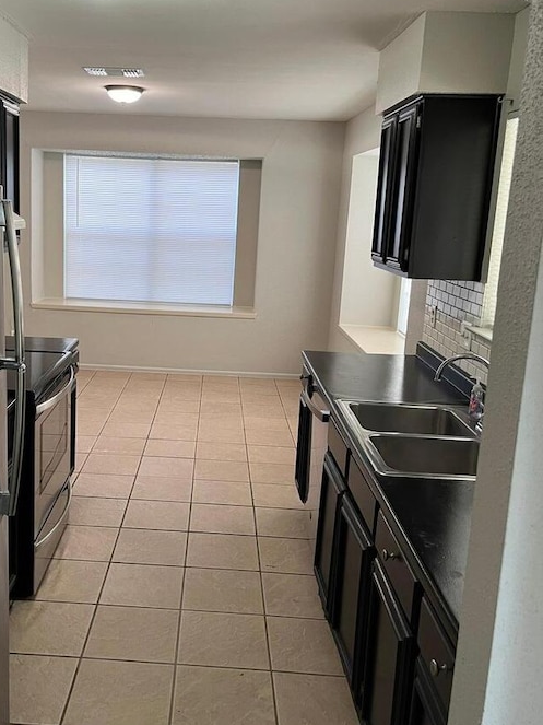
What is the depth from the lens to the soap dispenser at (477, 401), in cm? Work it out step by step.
Edge pixels: (479, 380), (475, 428)
True size parallel to the image plane ≈ 18.6 cm
Size in pixels = sqrt((479 - 475)^2 + (428 - 380)^2) = 48 px
Focal length ≈ 690 px
Depth = focal length * true size / size in pixels = 690 * 18.6 / 48 = 267.4 cm
